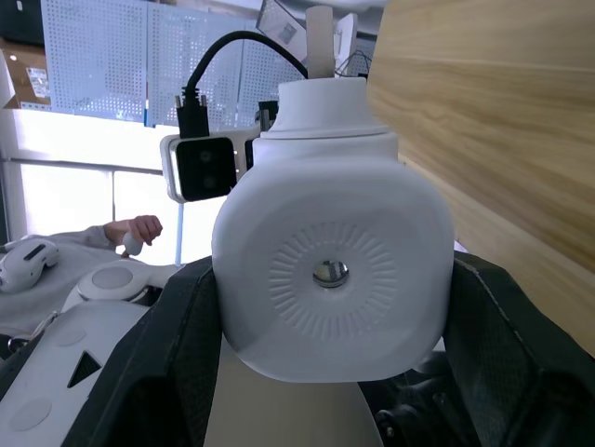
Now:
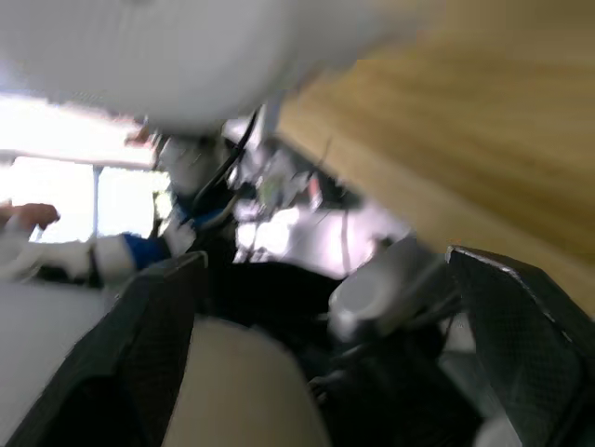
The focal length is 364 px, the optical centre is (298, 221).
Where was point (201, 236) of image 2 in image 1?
hidden
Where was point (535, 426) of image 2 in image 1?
on the gripper
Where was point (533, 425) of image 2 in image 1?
on the gripper
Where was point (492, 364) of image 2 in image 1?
on the gripper
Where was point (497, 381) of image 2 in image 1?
on the gripper
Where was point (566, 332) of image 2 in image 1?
on the gripper
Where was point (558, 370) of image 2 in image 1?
on the gripper
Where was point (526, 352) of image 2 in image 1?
on the gripper
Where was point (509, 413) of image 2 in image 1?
on the gripper
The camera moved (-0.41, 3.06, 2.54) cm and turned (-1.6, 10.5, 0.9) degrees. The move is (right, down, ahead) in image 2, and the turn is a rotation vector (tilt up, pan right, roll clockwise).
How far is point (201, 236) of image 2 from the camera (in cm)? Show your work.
In image 1: hidden, so can't triangulate
Depth ≈ 39.7 cm
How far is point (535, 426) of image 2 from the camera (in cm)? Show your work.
In image 1: it moves with the camera, so can't triangulate
Depth ≈ 6.7 cm
